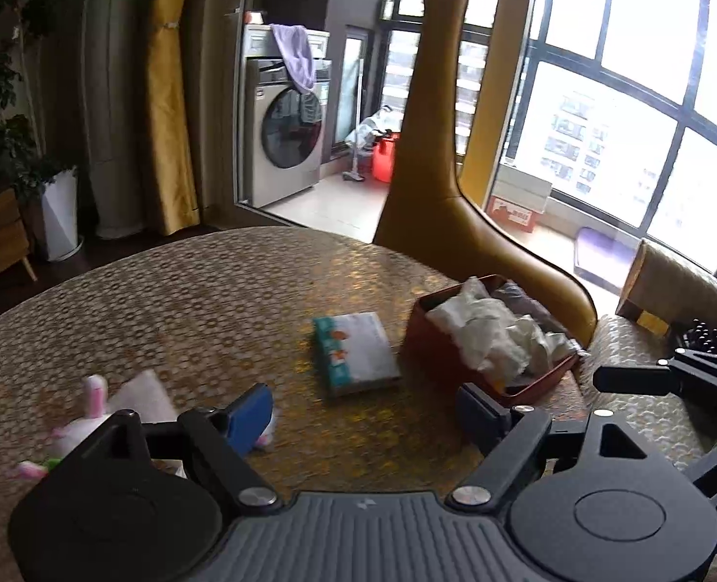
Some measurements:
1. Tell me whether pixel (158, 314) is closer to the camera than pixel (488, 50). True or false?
True
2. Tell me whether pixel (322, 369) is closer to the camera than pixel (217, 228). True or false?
True
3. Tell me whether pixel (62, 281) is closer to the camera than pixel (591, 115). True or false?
True
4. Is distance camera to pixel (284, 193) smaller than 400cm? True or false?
True
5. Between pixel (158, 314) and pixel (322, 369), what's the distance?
In the real scene, pixel (158, 314) and pixel (322, 369) are separated by 25.7cm, point to point.
